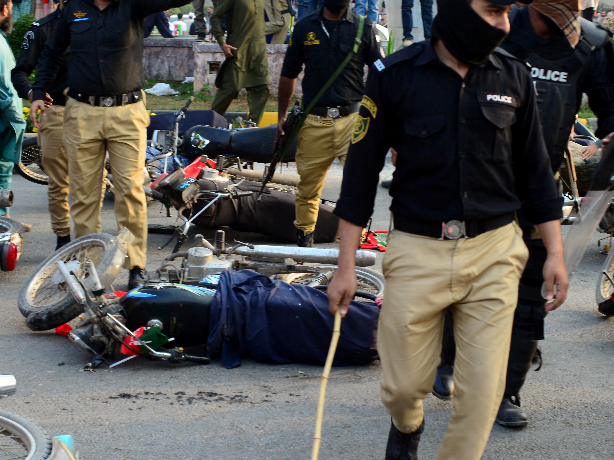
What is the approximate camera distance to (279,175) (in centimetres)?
898

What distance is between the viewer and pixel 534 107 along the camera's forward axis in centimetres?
336

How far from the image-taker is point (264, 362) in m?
5.29

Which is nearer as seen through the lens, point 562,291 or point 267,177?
point 562,291

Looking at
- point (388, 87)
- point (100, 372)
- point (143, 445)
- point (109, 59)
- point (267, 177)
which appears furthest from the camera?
point (267, 177)

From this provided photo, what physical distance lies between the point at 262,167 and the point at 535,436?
5489mm

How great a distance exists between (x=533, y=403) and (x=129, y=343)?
2.14 metres

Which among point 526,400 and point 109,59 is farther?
point 109,59

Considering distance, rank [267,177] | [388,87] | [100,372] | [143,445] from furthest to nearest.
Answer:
[267,177] → [100,372] → [143,445] → [388,87]

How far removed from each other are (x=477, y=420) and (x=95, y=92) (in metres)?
4.06

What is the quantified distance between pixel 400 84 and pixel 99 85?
3528 millimetres

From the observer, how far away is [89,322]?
5.31 meters

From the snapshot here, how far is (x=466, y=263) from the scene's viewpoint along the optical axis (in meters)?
3.18

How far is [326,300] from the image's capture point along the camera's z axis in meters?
5.39

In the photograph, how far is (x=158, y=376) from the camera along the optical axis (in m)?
5.07

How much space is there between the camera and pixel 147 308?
5.26 meters

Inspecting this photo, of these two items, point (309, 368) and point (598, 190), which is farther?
point (309, 368)

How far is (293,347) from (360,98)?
269 cm

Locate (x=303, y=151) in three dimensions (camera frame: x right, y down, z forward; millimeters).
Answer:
(-30, -610, 7348)

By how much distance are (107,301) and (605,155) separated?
2.74m

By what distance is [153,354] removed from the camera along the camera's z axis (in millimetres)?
5095

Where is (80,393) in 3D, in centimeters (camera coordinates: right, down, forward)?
(-113, 82, 476)

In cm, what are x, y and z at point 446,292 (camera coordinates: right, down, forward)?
(47, 21, 320)
